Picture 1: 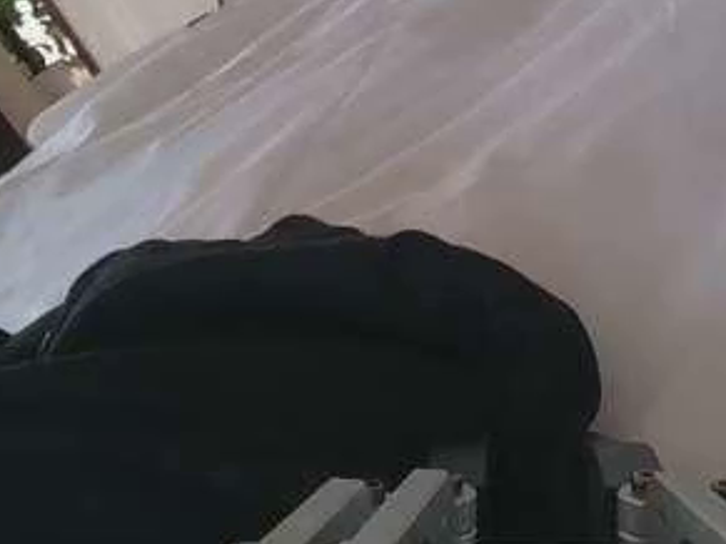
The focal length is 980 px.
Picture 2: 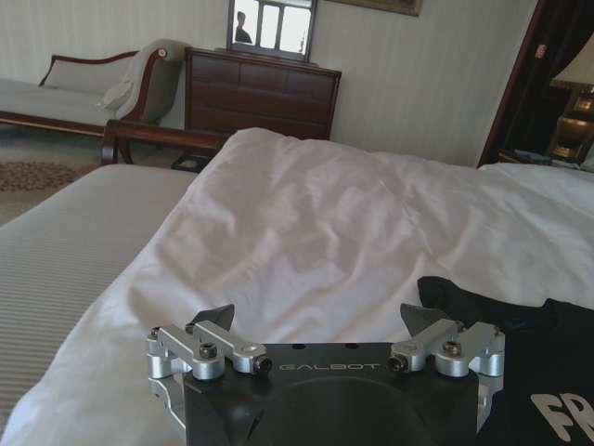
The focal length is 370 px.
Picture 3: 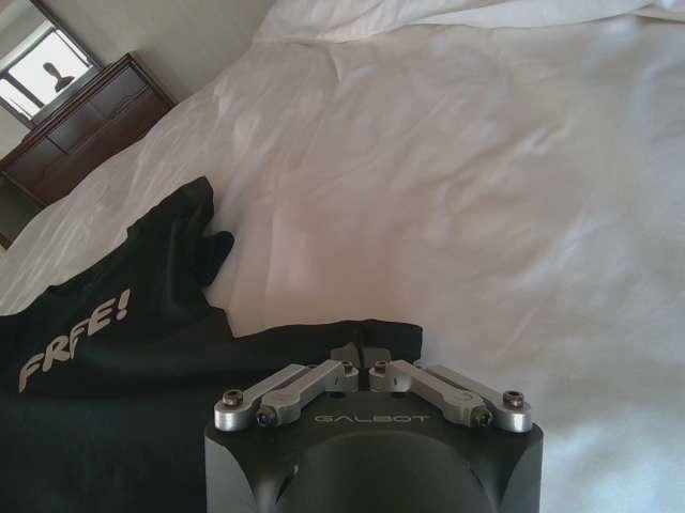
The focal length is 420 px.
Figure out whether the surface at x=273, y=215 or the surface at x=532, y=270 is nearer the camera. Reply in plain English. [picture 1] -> It looks like the surface at x=532, y=270 is nearer.
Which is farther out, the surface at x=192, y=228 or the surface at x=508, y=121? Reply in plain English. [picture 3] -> The surface at x=192, y=228, I'd say.
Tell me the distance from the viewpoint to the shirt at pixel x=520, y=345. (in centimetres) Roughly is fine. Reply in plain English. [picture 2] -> 46 cm.
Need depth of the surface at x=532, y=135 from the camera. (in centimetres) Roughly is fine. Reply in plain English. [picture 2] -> It's 325 cm away.
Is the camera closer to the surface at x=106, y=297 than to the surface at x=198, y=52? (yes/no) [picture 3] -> yes
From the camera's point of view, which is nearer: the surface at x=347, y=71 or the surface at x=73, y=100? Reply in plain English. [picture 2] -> The surface at x=73, y=100 sits closer.
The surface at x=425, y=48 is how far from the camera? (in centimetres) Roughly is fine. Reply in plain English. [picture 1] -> Looks like 49 cm.
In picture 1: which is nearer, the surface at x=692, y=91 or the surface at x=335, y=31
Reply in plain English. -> The nearer one is the surface at x=692, y=91.
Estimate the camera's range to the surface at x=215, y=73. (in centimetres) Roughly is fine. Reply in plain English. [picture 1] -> It's roughly 82 cm from the lens.
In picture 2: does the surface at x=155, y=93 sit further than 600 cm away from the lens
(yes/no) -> no
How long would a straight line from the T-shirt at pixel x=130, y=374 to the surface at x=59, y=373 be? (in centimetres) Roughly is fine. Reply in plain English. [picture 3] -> 18 cm
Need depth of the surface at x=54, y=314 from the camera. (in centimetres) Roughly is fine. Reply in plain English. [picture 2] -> Close to 63 cm.
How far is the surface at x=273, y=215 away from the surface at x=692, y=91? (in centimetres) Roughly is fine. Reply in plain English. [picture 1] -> approx 18 cm
